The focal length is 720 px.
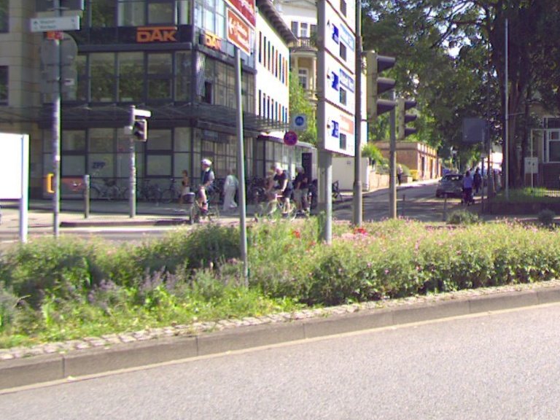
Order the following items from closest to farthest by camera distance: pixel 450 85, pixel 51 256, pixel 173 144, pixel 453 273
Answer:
pixel 453 273 < pixel 51 256 < pixel 173 144 < pixel 450 85

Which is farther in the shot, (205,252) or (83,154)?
(83,154)

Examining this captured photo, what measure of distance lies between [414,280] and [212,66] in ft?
94.7

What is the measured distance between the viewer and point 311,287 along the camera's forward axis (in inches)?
304

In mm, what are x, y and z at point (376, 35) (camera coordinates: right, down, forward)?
(4873, -8509, 36206)

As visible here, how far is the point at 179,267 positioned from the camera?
28.8ft

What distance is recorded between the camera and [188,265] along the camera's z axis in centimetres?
995

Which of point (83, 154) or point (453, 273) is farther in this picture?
point (83, 154)

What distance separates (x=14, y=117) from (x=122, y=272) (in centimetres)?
3090

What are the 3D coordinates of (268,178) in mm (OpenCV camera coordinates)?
(-342, -1168, 28056)

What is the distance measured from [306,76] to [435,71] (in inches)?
952

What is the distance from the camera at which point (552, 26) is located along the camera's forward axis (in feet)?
84.0

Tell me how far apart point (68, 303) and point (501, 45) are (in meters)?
27.1

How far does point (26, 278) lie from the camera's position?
32.8 feet

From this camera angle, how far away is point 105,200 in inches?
1374

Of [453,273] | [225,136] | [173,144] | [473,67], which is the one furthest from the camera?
[473,67]

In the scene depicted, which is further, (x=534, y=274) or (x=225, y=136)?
(x=225, y=136)

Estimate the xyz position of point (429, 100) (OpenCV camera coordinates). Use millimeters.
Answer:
(9896, -6988, 47355)

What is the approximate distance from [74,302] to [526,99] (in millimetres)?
40786

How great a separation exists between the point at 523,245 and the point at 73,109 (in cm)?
2966

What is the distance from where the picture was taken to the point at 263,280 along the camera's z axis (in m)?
8.06

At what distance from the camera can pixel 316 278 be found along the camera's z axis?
809cm

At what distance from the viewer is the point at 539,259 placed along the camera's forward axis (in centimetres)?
868
